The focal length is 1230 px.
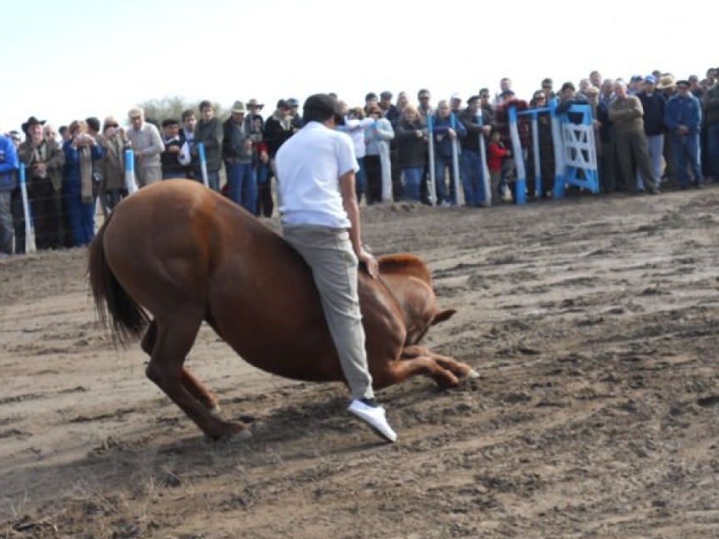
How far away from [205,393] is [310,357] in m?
0.87

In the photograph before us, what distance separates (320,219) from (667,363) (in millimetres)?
2697

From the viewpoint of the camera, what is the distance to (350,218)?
24.4 ft

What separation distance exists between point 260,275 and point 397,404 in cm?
140

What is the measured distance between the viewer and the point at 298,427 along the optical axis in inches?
306

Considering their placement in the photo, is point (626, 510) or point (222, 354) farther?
point (222, 354)

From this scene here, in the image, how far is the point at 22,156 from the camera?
59.6ft

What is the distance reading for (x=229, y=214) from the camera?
7486 millimetres

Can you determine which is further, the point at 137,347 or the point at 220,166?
the point at 220,166

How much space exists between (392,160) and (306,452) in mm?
14726

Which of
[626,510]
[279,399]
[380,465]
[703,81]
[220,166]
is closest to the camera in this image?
[626,510]

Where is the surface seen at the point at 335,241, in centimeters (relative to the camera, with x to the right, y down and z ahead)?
(-14, -17, 736)

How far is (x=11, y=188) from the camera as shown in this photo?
17.9m

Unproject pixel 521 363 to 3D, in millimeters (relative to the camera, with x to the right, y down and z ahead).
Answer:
(1172, 676, 8883)

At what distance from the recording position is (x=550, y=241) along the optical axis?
50.3 feet

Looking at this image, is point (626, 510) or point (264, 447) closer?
point (626, 510)

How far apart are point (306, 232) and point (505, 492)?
2061 mm

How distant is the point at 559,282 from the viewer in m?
12.1

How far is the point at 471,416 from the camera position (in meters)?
7.63

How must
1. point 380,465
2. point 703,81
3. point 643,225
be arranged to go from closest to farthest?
point 380,465 → point 643,225 → point 703,81

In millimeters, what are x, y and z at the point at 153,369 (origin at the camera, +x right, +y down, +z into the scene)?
(-1263, 610, 7499)

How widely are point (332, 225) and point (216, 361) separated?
3.02 m

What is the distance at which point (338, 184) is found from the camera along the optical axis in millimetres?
7422
